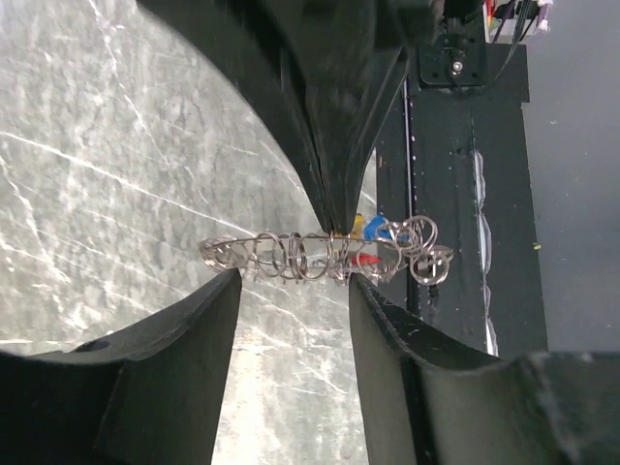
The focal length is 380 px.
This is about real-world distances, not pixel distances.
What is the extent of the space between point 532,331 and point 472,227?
4.35 inches

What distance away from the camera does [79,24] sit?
1.361 ft

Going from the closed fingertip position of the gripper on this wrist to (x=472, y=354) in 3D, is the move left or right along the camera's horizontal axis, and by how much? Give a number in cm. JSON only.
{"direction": "right", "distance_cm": 3.8}

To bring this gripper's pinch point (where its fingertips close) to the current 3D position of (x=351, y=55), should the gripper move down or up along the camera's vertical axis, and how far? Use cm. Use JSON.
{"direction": "up", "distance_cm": 6.0}

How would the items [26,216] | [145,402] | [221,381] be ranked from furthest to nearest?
[26,216] > [221,381] > [145,402]

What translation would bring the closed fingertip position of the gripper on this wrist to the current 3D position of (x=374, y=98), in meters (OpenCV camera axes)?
(0.030, -0.067, -0.013)

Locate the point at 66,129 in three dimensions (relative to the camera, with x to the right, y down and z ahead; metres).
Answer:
(-0.255, -0.111, 0.394)

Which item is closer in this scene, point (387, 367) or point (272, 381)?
point (387, 367)

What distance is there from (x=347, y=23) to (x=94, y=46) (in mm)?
440

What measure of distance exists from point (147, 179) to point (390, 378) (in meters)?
0.368

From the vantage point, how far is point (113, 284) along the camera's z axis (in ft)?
1.203

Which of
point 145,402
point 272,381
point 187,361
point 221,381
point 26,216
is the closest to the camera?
point 145,402

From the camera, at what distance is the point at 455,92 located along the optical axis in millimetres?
390

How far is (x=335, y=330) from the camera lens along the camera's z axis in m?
0.356

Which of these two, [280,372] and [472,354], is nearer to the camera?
[472,354]

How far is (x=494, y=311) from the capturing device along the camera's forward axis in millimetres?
352

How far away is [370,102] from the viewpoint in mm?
137

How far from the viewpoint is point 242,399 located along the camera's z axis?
34.7 cm

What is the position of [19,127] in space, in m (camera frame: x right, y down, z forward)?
(-0.305, -0.113, 0.396)

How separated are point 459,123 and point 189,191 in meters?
0.282

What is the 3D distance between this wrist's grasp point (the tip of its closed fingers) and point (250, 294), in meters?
0.223

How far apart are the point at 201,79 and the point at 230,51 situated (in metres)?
0.341

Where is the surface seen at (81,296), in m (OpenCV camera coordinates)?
(-0.220, 0.060, 0.365)

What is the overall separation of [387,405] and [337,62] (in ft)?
0.259

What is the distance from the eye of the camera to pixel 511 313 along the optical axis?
35.2 centimetres

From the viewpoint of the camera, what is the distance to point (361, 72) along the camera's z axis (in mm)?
95

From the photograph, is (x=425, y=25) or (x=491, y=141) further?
(x=491, y=141)
